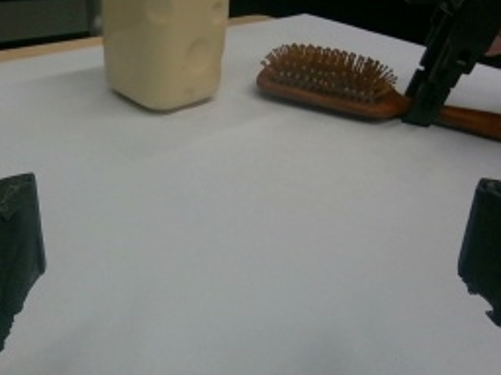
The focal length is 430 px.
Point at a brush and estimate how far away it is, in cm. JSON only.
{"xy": [329, 79], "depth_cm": 37.5}
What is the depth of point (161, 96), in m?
0.343
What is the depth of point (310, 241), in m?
0.236
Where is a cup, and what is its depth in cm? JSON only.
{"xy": [165, 30], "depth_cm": 31.2}
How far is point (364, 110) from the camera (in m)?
0.369
